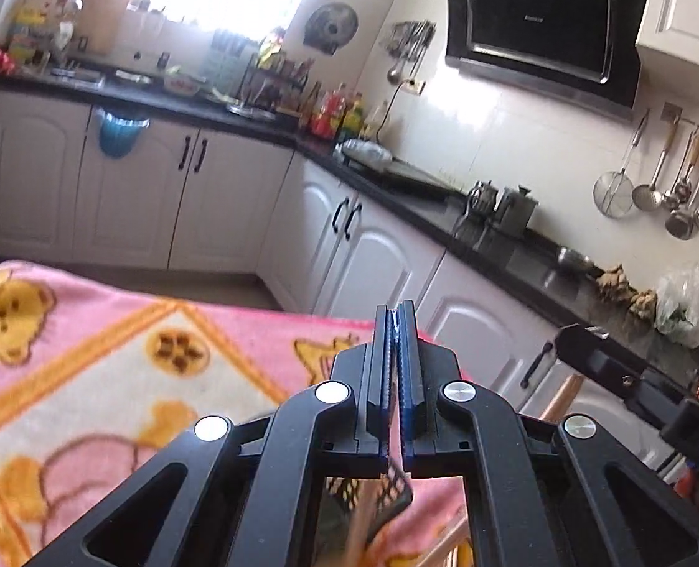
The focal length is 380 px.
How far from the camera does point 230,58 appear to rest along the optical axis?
5.135 feet

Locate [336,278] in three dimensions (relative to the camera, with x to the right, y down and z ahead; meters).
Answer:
(-0.044, -0.018, 1.296)

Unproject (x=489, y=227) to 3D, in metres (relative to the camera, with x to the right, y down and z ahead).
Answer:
(0.476, -0.186, 1.237)

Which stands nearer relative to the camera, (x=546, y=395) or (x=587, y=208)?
(x=546, y=395)

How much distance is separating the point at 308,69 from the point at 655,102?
1638 mm

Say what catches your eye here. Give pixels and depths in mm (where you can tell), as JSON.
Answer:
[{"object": "black range hood", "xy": [544, 17], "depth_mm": 985}, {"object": "pale wooden chopstick", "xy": [358, 534]}]

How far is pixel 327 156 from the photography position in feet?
4.363

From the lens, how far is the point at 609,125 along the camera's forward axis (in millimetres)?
1039

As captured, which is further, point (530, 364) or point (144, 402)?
point (530, 364)

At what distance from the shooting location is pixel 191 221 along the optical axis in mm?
1392

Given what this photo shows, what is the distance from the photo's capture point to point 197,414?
40.8 cm

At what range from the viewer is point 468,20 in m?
1.275

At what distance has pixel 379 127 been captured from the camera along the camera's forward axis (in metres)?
1.748

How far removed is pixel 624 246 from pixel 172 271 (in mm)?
1724

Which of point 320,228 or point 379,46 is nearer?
point 320,228

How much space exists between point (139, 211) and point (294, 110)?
3.083ft

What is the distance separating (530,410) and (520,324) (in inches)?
8.25

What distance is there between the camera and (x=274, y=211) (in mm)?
1582
